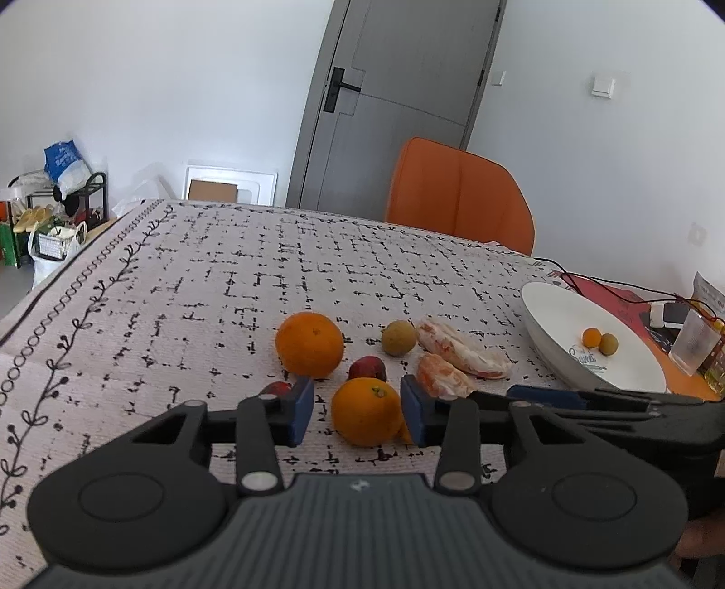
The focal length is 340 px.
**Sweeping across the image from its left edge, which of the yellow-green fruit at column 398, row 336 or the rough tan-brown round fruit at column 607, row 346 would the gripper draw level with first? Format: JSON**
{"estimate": "the yellow-green fruit"}

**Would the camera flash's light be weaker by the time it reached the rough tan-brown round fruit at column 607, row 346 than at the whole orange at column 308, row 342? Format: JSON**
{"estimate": "yes"}

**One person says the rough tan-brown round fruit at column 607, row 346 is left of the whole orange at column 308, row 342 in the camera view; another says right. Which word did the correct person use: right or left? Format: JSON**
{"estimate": "right"}

